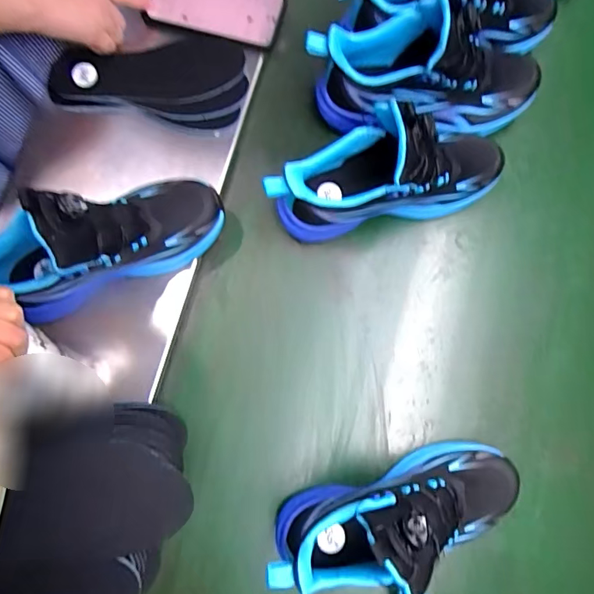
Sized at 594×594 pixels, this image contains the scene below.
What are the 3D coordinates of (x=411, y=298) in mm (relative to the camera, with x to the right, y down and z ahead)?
(131, 1, 528)

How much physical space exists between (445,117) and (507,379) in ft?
1.000

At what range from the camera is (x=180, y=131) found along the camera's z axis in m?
0.539

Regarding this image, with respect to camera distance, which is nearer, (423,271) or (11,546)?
(11,546)

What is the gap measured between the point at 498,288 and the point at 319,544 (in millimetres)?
336

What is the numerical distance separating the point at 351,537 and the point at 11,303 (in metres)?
0.390

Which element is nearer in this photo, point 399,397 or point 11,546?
point 11,546

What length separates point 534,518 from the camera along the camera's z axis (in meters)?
0.487

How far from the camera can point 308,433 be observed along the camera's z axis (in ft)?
1.678

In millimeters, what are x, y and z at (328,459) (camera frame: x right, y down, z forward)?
(35, 178, 504)

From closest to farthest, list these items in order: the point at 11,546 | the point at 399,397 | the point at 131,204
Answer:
1. the point at 11,546
2. the point at 131,204
3. the point at 399,397

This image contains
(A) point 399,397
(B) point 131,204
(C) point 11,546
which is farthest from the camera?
(A) point 399,397

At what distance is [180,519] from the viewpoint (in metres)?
0.405

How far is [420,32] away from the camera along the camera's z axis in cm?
48.3

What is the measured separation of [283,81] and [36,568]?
54.6 centimetres

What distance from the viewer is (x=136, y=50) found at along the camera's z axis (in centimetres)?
54.6

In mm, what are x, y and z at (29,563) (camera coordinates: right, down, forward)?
(-213, 213, 369)

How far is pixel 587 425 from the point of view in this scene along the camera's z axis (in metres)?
0.513

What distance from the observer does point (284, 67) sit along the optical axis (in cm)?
54.8

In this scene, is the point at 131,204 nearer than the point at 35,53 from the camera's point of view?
Yes

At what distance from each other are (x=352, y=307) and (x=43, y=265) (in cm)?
33.5

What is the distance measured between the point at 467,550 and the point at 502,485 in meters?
0.093

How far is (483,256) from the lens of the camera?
532 millimetres
